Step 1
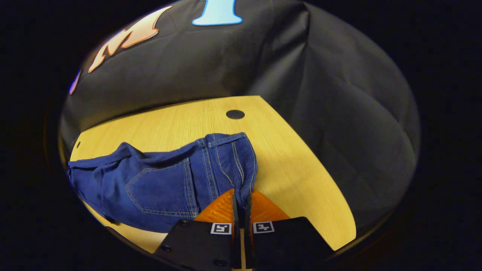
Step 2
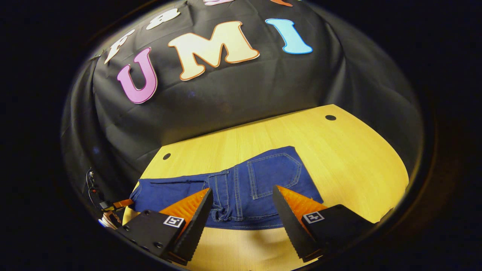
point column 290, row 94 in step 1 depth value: 19.2 inches
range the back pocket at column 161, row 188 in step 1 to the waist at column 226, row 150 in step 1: 5.2 inches
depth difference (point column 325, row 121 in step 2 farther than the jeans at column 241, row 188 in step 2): 8.5 inches
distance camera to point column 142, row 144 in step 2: 24.1 inches
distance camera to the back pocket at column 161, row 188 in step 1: 5.7 inches
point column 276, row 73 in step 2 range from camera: 18.4 inches
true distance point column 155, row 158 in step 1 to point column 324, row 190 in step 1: 13.0 inches
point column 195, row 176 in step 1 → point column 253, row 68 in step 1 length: 16.6 inches
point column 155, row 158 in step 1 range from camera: 7.0 inches
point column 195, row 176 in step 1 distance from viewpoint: 6.7 inches
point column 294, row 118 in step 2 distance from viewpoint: 21.9 inches
